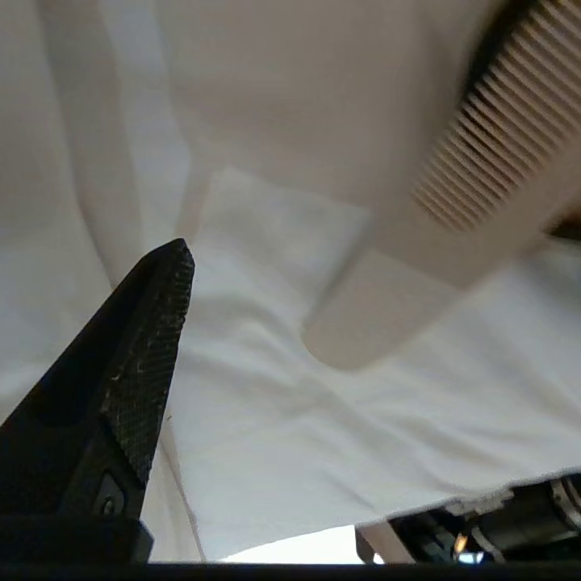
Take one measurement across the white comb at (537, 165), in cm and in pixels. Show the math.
Real size ≈ 3.0 cm
Edge pixels: (470, 93), (574, 205)
Size in the image = √((574 − 470)² + (205 − 93)²) = 153 px
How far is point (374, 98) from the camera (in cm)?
12.8
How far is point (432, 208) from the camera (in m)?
0.121
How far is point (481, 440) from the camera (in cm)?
18.9
